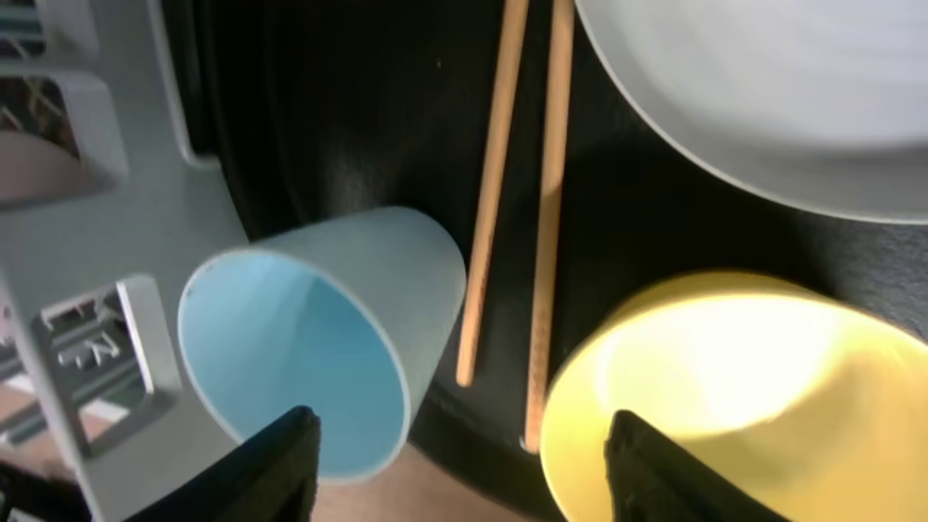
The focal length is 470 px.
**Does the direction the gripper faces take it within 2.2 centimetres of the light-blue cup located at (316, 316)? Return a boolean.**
False

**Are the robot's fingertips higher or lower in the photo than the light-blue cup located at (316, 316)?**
The robot's fingertips are lower in the photo.

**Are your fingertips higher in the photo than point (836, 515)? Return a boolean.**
True.

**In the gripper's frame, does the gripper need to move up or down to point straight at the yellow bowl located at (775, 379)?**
Move the gripper down.

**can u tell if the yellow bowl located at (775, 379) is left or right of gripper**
The answer is right.

